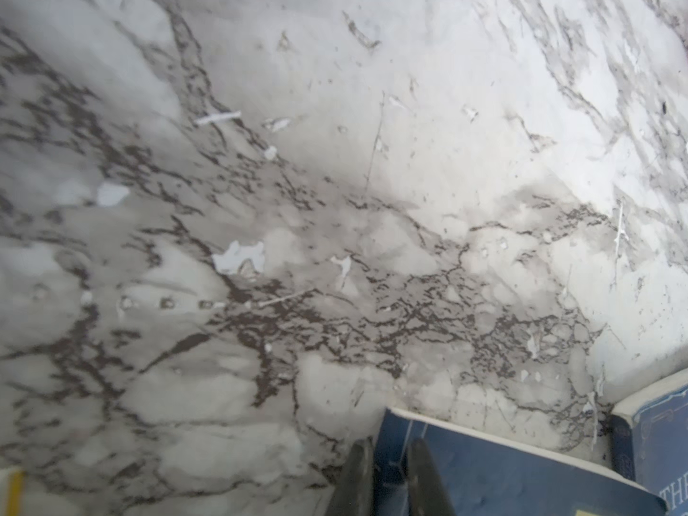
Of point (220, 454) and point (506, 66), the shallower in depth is point (220, 454).
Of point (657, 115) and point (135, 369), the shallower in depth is point (135, 369).
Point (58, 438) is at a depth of 7 cm.
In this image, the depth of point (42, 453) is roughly 7 cm.
